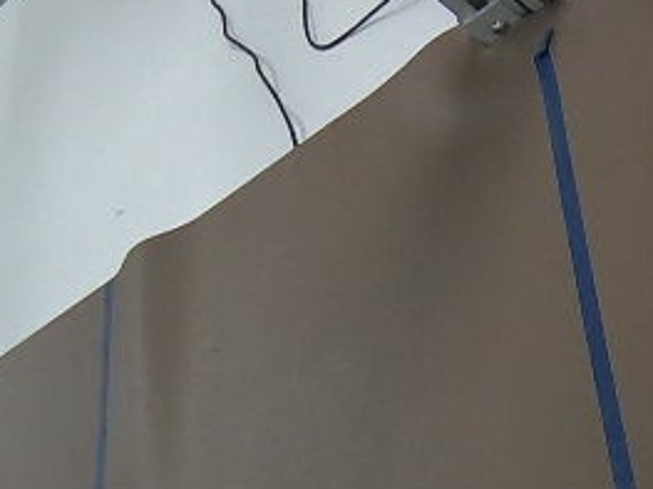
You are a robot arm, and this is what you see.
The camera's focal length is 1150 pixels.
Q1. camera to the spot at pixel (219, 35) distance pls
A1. approximately 1.13 metres

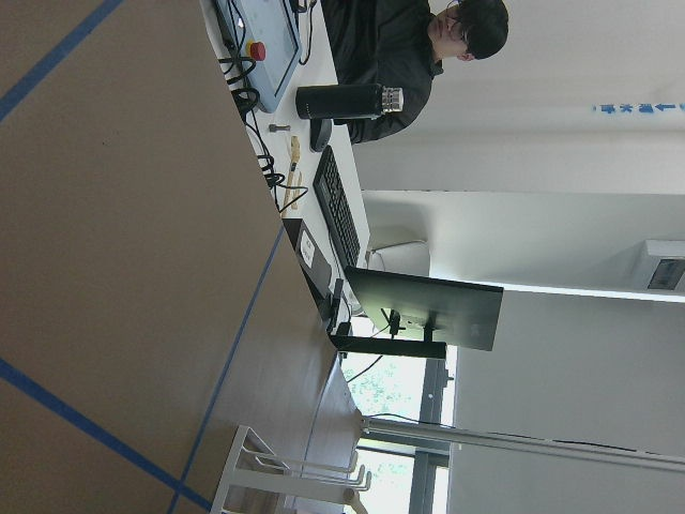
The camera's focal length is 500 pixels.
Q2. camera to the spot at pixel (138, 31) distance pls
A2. approximately 0.45 metres

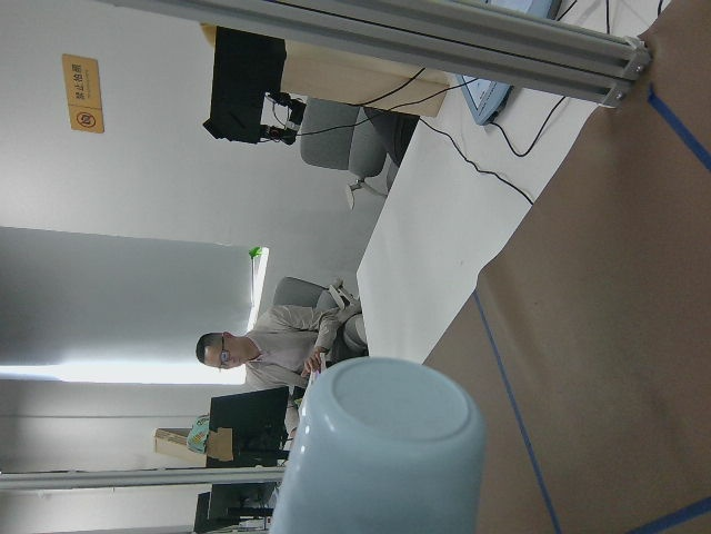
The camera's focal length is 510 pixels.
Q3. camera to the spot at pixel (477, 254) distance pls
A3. approximately 1.05 metres

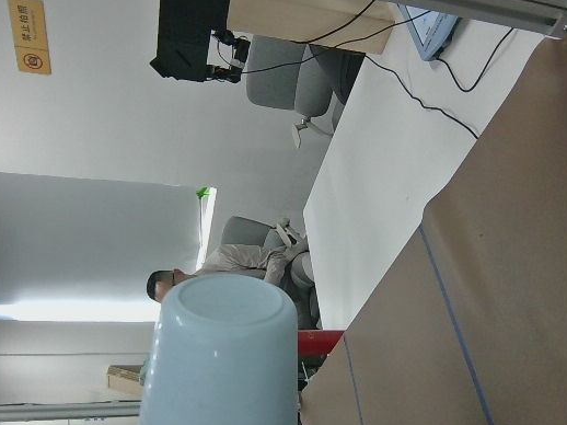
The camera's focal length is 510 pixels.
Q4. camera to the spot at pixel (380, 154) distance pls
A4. approximately 1.25 metres

